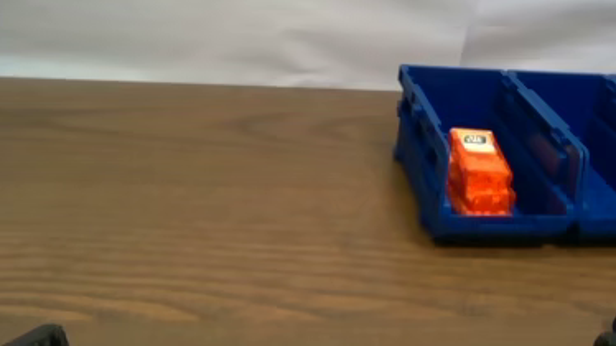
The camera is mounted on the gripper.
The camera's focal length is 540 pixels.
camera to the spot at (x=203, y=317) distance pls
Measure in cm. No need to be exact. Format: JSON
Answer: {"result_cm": 33}
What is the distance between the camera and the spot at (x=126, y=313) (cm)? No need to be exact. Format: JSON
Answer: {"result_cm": 32}
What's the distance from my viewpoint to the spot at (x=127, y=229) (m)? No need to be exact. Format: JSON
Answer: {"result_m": 0.39}
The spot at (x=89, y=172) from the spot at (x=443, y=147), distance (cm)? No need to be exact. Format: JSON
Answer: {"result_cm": 29}
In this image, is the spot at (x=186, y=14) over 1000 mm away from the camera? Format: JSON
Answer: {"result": false}
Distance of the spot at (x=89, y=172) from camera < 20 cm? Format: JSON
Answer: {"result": false}
